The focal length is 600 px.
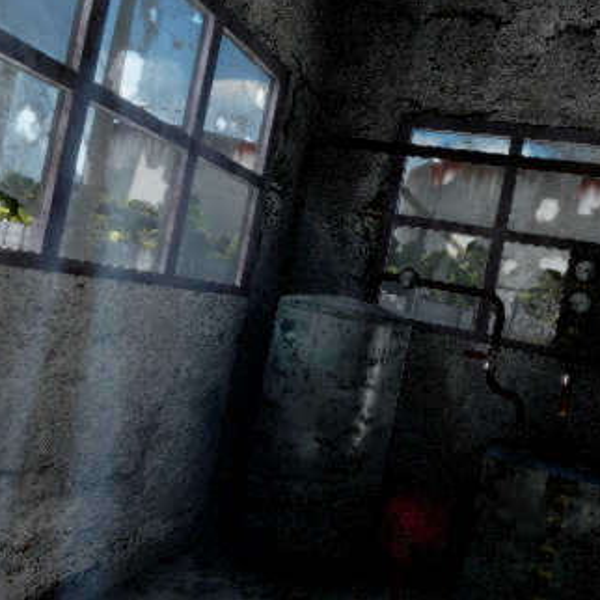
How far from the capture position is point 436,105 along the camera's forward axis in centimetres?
683

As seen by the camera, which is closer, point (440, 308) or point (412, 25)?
point (412, 25)

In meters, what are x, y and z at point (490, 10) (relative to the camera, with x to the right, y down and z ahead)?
(2.23, -3.35, 6.64)

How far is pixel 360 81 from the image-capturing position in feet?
23.7

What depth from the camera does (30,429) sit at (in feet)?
13.6

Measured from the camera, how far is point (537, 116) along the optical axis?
6.38m

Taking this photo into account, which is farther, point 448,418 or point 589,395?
point 448,418

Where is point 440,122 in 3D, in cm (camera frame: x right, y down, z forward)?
(168, -210, 684)

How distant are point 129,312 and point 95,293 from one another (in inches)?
16.5

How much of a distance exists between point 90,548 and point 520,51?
21.4 ft

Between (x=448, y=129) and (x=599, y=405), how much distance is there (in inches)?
137

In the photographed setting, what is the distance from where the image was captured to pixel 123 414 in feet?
16.4

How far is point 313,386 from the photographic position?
569 centimetres

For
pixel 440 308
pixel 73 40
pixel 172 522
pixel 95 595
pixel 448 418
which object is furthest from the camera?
pixel 440 308

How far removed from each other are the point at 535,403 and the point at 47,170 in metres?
5.10

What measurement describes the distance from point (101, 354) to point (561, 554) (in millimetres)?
4255

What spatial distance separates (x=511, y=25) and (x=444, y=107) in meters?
1.16

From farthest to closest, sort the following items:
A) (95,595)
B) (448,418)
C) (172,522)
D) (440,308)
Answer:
(440,308)
(448,418)
(172,522)
(95,595)

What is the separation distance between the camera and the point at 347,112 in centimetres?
727

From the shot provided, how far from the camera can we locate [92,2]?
396cm

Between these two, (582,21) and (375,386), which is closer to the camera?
(375,386)

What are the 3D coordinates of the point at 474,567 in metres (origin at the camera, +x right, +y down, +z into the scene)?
(1.63, 2.46, 5.43)

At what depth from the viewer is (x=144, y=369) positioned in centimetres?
514
